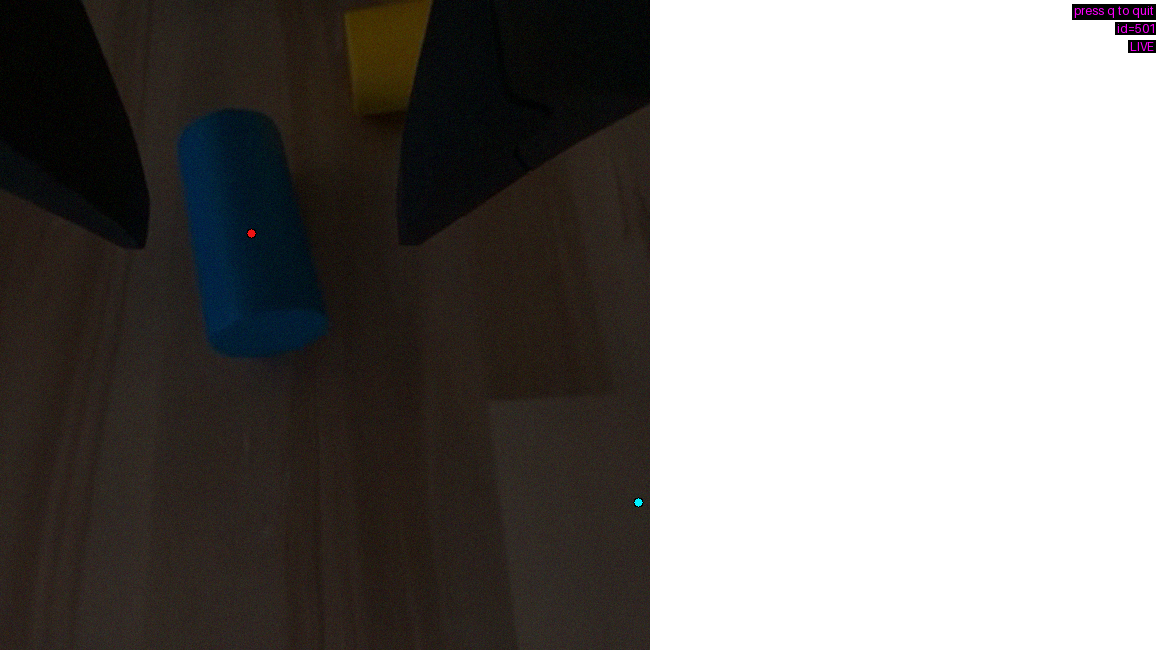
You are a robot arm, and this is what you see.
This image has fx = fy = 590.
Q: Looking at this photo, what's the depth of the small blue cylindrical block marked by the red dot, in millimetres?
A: around 143 millimeters
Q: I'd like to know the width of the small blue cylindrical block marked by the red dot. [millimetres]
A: around 29 millimeters
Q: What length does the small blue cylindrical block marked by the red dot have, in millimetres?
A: around 68 millimeters
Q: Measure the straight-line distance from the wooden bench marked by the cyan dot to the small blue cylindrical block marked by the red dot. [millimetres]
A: around 113 millimeters
